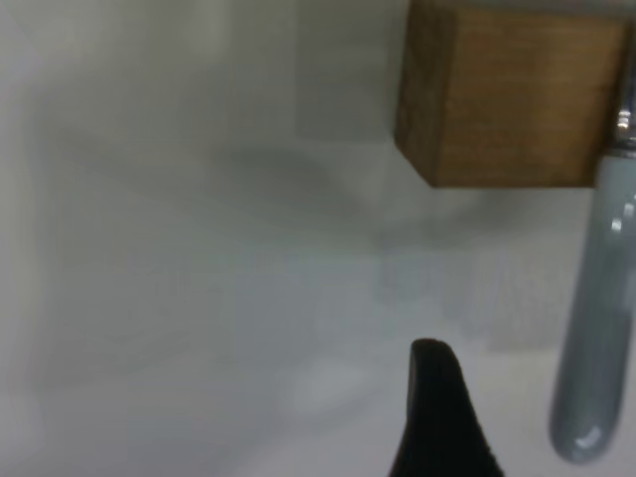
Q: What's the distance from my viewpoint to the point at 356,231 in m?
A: 0.149
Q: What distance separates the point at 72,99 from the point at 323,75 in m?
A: 0.053
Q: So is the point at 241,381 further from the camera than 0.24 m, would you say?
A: nope
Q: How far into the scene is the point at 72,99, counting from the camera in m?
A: 0.128
